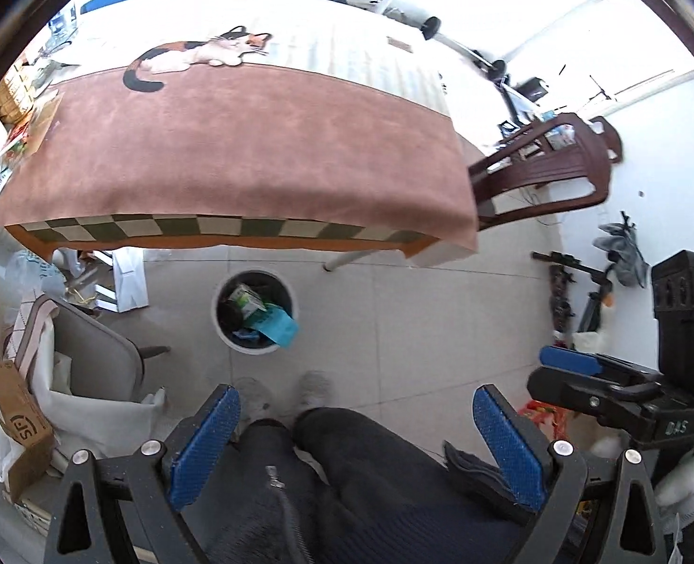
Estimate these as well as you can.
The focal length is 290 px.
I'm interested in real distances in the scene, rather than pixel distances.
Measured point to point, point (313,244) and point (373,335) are 0.689 m apart.
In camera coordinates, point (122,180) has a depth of 0.282 m.
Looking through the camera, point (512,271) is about 1.546 m away.
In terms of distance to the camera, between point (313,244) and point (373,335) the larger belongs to point (373,335).
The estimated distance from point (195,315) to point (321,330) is 0.477 m.
